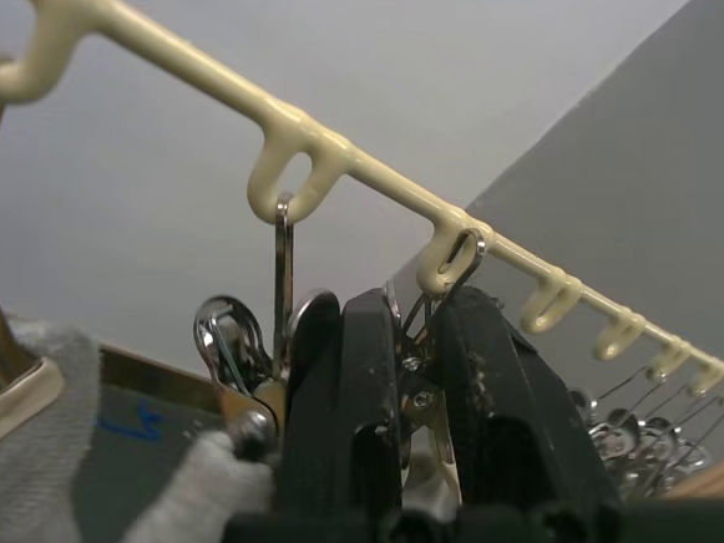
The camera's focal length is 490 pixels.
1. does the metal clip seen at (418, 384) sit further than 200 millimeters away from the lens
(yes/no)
No
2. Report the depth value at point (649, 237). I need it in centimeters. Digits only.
67
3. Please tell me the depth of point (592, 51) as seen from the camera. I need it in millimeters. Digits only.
794
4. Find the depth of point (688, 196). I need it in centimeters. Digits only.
65
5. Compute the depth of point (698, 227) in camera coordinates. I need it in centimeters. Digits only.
62
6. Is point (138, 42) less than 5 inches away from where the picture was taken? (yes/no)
Yes
